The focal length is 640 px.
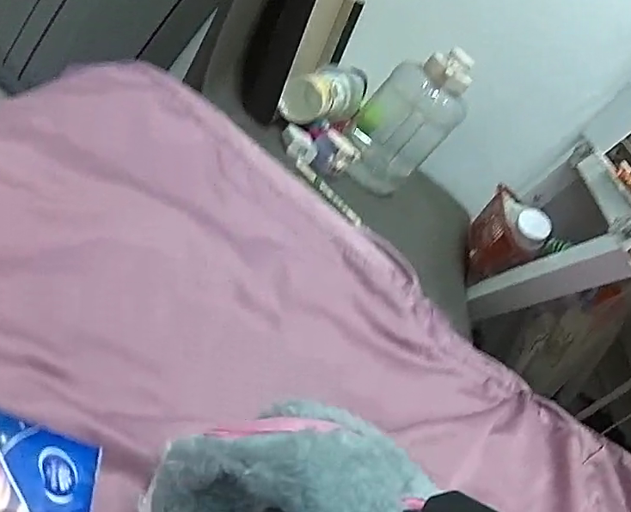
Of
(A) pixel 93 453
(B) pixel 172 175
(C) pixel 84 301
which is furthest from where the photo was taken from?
(B) pixel 172 175

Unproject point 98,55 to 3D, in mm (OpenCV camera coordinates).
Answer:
(-427, -411, 1185)

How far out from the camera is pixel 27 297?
0.332 meters

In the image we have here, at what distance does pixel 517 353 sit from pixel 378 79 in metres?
0.533

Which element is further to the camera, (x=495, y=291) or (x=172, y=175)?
(x=495, y=291)

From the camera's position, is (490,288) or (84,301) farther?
(490,288)

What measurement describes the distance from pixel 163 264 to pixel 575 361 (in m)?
0.800

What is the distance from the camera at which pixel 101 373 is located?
1.090 feet

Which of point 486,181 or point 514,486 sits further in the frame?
point 486,181

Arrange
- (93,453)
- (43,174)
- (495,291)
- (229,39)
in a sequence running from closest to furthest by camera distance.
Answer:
1. (93,453)
2. (43,174)
3. (229,39)
4. (495,291)

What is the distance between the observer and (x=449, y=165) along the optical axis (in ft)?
3.698

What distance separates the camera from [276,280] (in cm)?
49.0

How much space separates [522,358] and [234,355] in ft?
2.402

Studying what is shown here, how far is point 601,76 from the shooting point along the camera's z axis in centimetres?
99.6

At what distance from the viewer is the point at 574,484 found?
0.558m

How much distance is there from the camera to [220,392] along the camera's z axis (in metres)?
0.384

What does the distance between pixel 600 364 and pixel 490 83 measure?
1.730 feet

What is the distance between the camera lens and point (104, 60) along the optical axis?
1.189 m

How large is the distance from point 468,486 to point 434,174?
74.0 centimetres

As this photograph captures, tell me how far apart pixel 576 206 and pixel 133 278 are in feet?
2.516

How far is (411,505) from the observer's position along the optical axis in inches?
5.51

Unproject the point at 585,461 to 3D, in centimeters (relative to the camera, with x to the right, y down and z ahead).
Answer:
(29.7, 21.8, 63.3)

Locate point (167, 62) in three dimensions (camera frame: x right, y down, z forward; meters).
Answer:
(-0.280, -0.376, 1.164)
